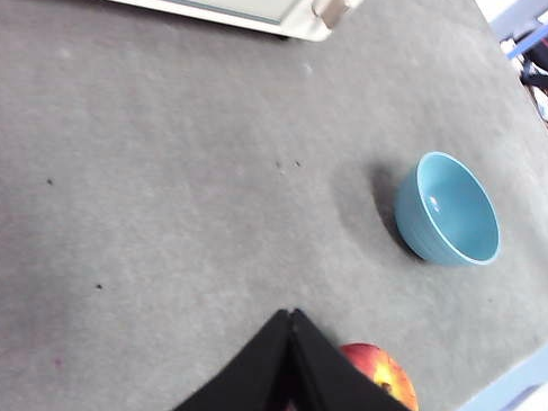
Only counting the approach direction, the apple at pixel (374, 362) is forward of the fingertip plane by 0.19 metres.
Aiming the tool tip at the apple at pixel (374, 362) without moving forward requires 0.06 metres right and 0.14 metres down.
